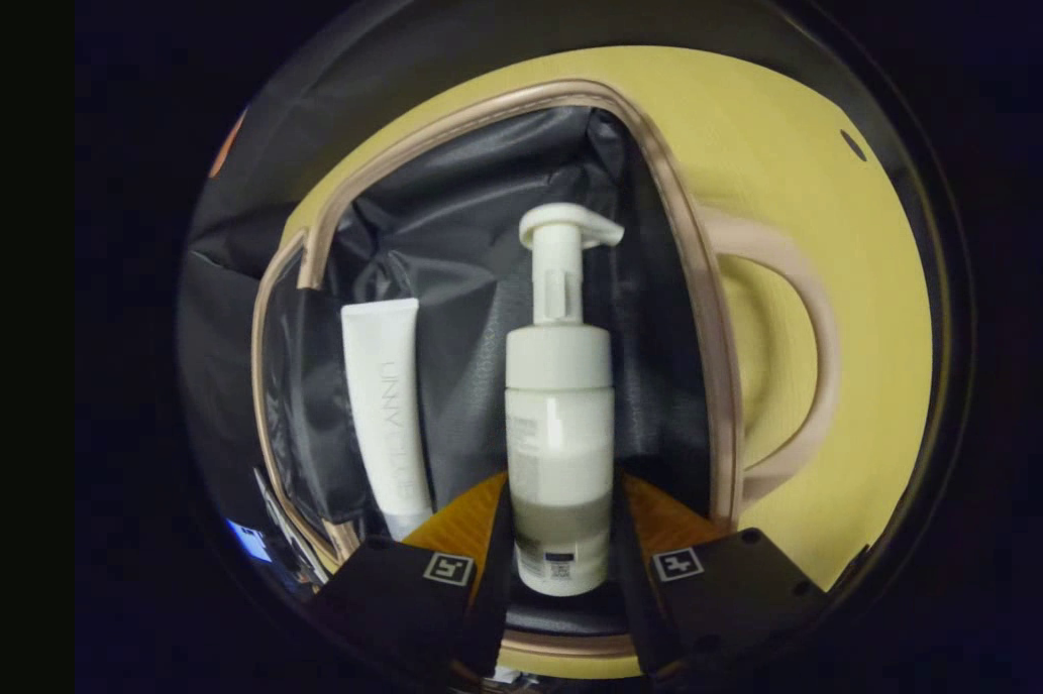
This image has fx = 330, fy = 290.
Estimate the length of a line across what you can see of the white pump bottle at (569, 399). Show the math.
Physical size ≈ 3.8 cm
Edges: (505, 397), (614, 401)
Size in pixels = √((614 - 505)² + (401 - 397)²) = 109 px
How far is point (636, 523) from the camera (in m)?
0.090
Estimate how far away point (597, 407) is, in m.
0.105
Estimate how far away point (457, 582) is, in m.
0.062
